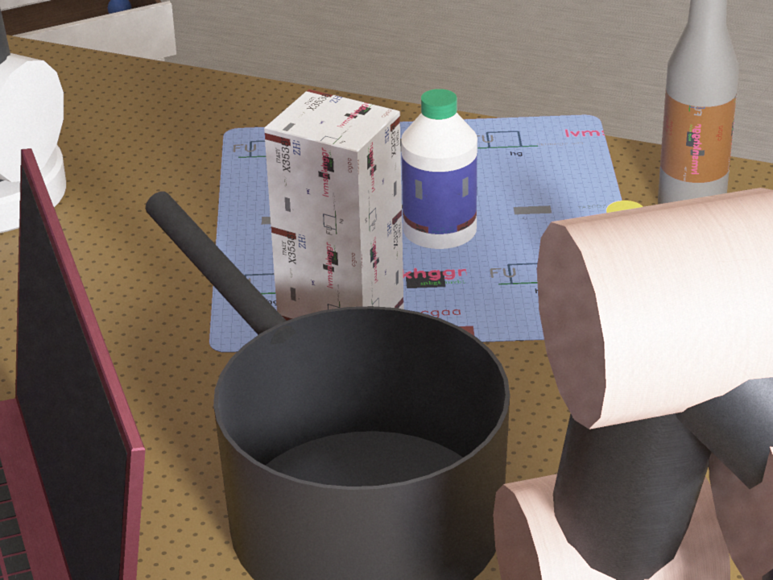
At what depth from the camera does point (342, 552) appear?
1.21m

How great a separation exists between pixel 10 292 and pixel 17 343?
17.5 centimetres

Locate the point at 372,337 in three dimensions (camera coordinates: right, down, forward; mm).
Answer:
(-10, 34, 1346)

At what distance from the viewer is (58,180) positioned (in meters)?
1.66

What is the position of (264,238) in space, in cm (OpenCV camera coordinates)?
(-10.7, -4.5, 162.0)

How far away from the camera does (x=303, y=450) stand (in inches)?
54.20

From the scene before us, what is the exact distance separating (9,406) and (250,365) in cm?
22.2

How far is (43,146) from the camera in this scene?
5.401ft

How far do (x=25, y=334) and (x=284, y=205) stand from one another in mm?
215

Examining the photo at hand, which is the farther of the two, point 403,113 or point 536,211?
point 403,113

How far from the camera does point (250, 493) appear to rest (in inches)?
47.93

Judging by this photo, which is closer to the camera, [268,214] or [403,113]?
[268,214]

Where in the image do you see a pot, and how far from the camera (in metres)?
(353, 432), 1.393 metres

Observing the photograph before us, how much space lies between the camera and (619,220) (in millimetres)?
874

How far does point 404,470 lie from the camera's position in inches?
53.36

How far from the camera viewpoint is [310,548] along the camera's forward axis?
1210 mm

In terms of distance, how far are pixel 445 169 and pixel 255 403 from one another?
0.32 m

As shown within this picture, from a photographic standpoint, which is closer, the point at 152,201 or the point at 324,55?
the point at 152,201
